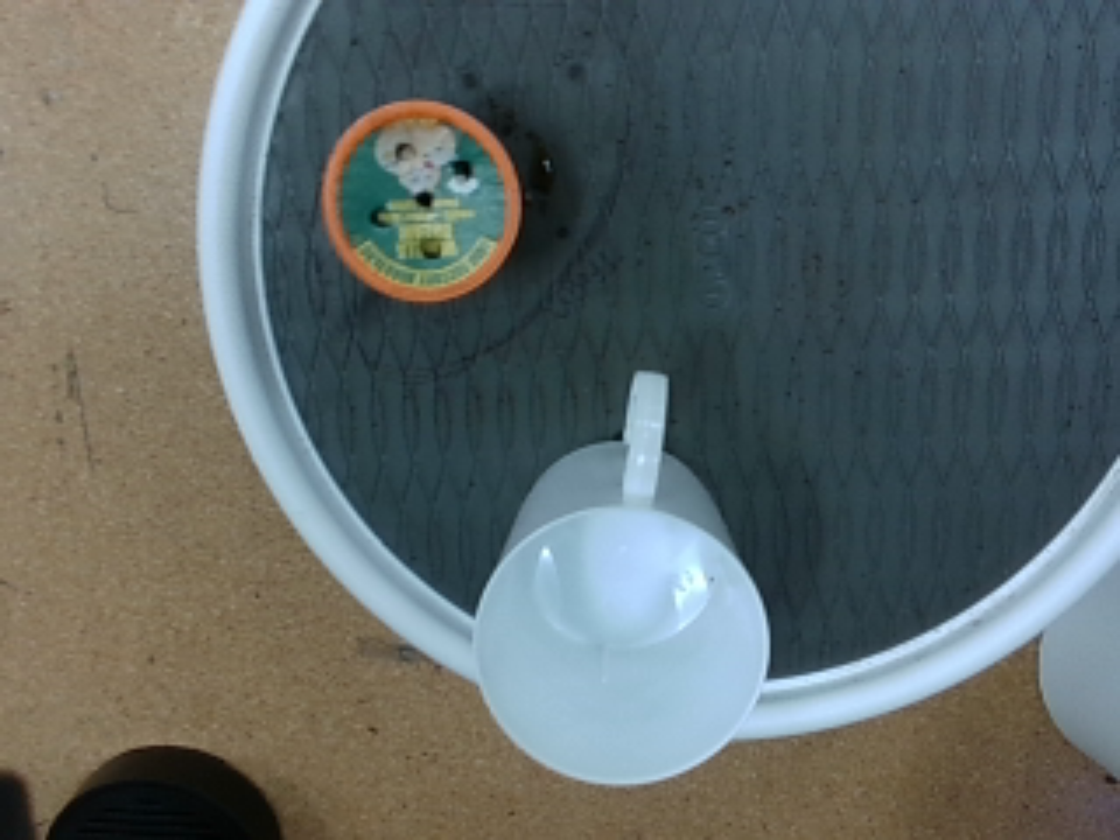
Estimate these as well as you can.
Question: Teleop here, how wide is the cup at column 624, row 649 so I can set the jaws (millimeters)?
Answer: 69 millimeters

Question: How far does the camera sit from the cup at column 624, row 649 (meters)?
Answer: 0.331 meters

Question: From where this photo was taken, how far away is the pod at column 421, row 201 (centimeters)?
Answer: 27.8 centimeters

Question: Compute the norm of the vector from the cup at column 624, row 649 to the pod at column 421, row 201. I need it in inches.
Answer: 5.9 inches

